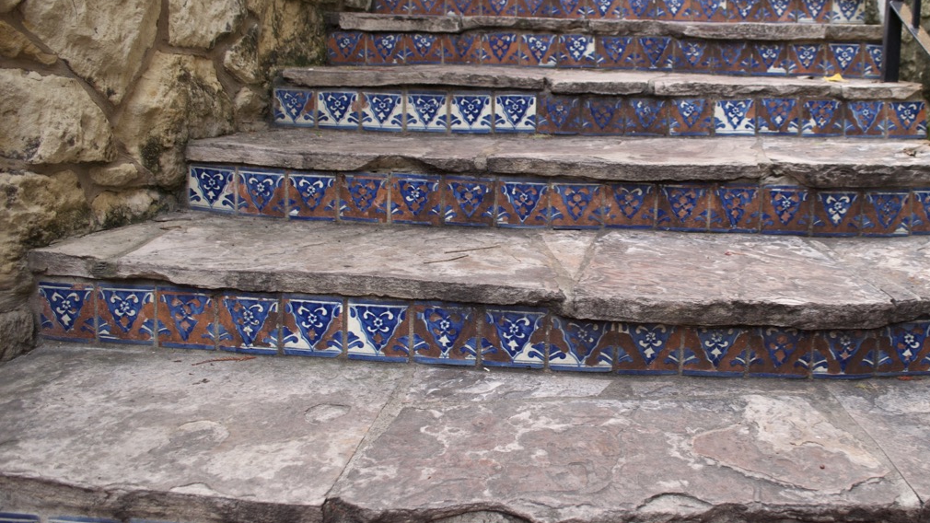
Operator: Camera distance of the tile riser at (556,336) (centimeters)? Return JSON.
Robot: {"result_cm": 180}
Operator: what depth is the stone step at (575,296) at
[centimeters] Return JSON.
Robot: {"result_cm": 175}
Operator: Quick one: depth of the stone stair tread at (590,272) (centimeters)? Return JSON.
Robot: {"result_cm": 188}
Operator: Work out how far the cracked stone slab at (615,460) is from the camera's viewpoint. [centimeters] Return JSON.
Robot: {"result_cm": 154}
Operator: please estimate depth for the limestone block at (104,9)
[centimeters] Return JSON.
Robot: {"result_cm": 195}
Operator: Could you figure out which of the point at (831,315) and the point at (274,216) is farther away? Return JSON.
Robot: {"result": "point at (274,216)"}
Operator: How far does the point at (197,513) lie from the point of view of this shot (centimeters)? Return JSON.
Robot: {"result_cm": 146}
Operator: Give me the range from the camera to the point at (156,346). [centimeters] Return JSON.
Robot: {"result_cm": 186}
